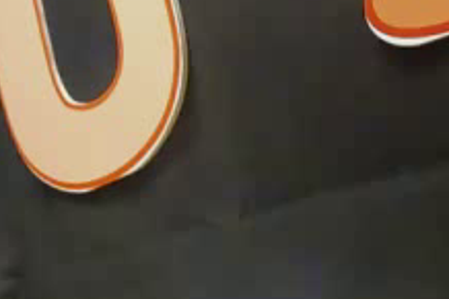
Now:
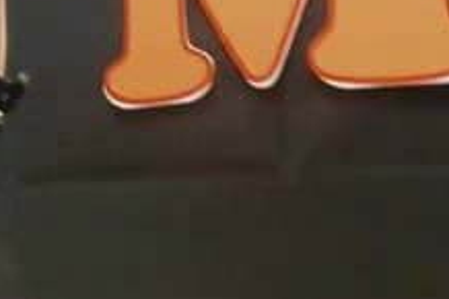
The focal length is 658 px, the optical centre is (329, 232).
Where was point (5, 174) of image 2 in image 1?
[216, 205]
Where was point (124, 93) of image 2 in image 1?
[404, 23]
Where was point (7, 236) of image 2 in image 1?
[246, 294]
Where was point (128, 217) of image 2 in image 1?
out of view
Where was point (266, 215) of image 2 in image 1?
out of view
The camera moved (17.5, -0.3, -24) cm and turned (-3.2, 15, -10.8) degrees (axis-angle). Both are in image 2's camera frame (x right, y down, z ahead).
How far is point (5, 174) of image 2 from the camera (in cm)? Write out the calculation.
Same point in image 1: (216, 205)
Lens distortion: too large to triangulate
Estimated depth ≈ 65.1 cm
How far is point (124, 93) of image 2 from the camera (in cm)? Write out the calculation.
Same point in image 1: (404, 23)
Lens distortion: too large to triangulate
Estimated depth ≈ 59.6 cm
